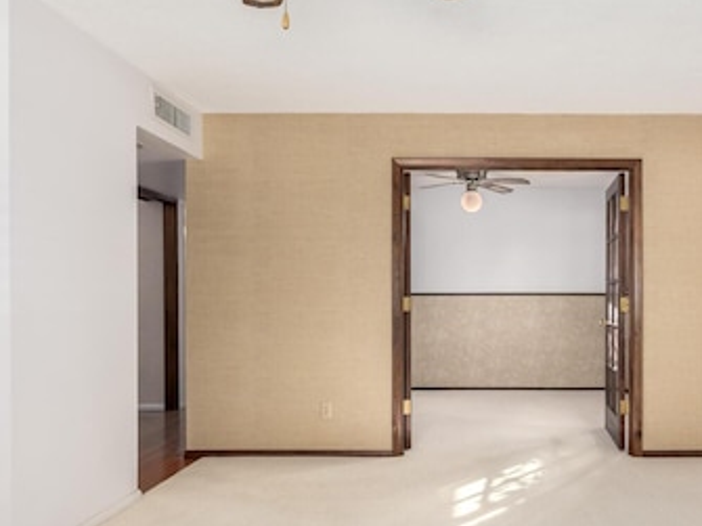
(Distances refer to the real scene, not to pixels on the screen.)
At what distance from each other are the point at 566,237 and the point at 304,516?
221 inches

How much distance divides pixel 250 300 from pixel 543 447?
2595 mm

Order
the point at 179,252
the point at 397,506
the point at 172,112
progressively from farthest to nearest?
the point at 179,252
the point at 172,112
the point at 397,506

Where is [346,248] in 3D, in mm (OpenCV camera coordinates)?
(6, -100, 4667)

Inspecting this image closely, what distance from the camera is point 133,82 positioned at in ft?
13.2

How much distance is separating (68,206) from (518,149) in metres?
2.92

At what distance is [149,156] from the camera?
5.27 meters

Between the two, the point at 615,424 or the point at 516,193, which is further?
the point at 516,193

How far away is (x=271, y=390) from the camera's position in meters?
4.70

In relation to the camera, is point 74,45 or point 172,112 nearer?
point 74,45

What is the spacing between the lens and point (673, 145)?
14.0ft

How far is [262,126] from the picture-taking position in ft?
16.0

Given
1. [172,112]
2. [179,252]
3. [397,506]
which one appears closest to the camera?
[397,506]

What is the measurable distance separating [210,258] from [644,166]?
3372 millimetres

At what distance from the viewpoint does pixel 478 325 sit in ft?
25.5

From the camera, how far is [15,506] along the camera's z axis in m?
2.90

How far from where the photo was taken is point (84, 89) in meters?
3.54

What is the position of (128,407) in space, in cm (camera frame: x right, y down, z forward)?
(-129, 88, 386)

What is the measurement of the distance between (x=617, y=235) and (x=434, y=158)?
1.63 m

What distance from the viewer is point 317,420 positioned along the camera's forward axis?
4.62m

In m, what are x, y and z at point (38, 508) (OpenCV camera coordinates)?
(-1.42, 1.16, 3.05)

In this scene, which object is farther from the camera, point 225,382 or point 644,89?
point 225,382

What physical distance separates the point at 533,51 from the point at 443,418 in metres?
3.77
